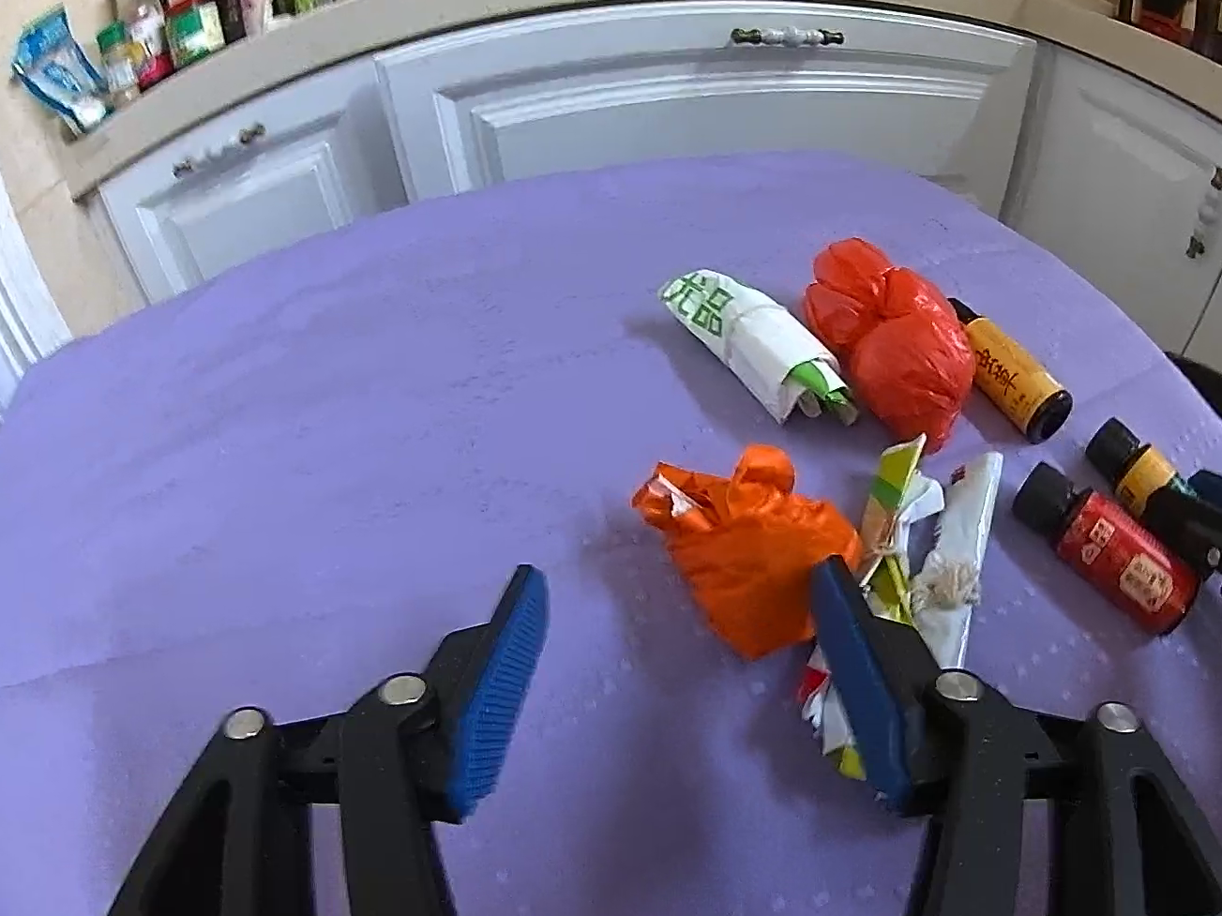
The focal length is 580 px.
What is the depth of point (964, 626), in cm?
12.7
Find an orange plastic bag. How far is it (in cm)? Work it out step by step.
Position in the image: (746, 546)
Edges: (688, 582), (813, 500)
Apparent span = √((813 − 688)² + (582 − 500)²) = 149 px
Actual span ≈ 3.5 cm
Distance = focal length × actual span ÷ apparent span = 580 × 3.5 ÷ 149 = 13.6 cm
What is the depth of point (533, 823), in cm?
10.8
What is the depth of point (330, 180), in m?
0.47
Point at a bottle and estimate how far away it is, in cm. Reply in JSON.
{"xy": [1090, 533], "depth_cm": 13.7}
